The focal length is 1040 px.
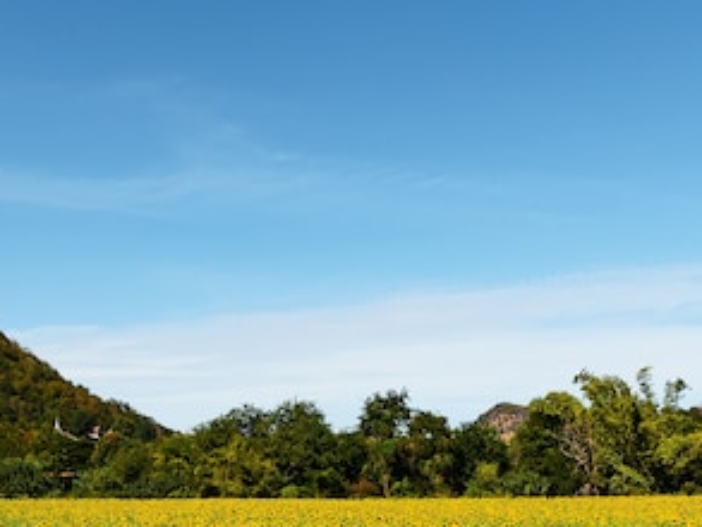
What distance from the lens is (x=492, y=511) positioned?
3443cm

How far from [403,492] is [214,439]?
41.8ft

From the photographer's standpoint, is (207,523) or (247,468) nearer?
(207,523)

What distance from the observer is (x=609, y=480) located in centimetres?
7058

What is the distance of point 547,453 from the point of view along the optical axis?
231ft

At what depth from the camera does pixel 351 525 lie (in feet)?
86.5

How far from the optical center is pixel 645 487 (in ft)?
224

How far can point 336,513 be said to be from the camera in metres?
33.0

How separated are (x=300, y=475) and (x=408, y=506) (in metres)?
25.1

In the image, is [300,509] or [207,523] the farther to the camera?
[300,509]

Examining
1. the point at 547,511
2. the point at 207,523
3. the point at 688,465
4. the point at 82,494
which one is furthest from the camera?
the point at 688,465

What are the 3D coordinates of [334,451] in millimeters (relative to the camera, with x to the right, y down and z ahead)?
(-1073, 11690, 64393)

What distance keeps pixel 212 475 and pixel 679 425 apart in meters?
32.3

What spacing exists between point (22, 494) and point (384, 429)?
85.2 ft

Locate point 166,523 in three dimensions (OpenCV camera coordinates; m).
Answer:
(-4.95, 7.00, 27.40)

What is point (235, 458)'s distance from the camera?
60826 mm

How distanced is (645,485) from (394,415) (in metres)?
16.6

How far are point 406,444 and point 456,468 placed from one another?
353cm

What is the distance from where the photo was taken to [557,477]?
64.4 meters

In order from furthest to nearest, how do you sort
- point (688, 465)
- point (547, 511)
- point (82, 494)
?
point (688, 465) → point (82, 494) → point (547, 511)

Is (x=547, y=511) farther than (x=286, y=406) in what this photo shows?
No

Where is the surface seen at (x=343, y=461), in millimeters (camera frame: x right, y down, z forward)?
(-481, 12285, 64433)

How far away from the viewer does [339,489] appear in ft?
204
